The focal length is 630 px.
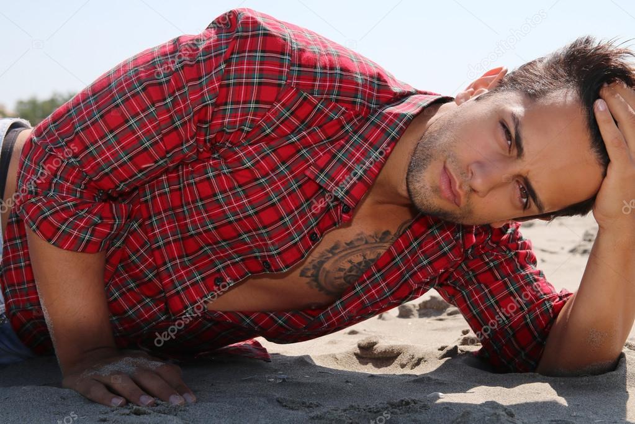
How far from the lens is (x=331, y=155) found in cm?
245

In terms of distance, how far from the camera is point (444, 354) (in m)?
3.02

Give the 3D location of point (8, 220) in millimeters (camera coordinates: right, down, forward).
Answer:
(-1237, 34, 2525)

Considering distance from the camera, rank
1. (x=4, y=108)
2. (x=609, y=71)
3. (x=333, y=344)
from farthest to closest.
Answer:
(x=4, y=108) > (x=333, y=344) > (x=609, y=71)

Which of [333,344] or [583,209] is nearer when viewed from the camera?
[583,209]

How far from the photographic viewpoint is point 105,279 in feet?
8.46

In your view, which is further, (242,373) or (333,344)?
(333,344)

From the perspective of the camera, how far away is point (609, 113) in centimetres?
247

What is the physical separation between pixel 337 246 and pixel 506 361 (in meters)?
0.95

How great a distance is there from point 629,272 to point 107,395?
212 centimetres

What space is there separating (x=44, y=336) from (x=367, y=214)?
5.02 feet

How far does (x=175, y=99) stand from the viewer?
2.16 metres

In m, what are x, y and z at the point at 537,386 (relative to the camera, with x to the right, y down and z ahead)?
(0.86, 0.68, 2.46)

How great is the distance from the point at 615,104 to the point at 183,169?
1722 mm

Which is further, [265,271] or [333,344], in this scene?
[333,344]

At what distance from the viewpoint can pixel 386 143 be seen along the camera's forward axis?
8.18 feet

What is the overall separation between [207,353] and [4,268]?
0.99 metres

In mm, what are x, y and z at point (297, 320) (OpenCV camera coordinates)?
(-84, 456, 2656)

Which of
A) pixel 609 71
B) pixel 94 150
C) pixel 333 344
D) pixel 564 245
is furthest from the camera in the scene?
pixel 564 245

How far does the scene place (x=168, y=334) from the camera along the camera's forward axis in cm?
276

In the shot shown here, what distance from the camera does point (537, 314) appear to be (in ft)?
9.36

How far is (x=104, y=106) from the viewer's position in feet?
7.06

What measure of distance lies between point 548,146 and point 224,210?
1259 mm
